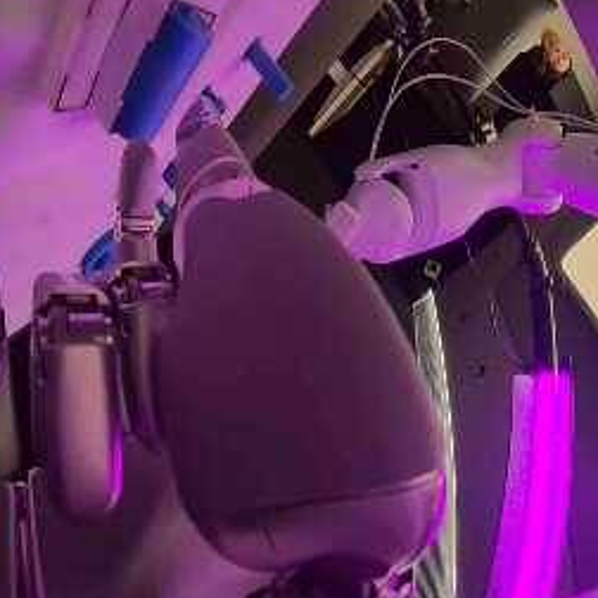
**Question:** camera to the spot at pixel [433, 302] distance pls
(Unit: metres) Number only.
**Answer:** 2.998

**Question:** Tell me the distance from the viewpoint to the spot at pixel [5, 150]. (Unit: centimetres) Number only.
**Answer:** 9.2

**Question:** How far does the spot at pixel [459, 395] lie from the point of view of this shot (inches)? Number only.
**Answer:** 89.7

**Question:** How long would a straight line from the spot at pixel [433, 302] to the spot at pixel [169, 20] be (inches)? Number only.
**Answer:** 125.5

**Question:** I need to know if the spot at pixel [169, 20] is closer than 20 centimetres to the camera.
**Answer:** Yep

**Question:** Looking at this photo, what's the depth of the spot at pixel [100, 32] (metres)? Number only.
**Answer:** 0.083

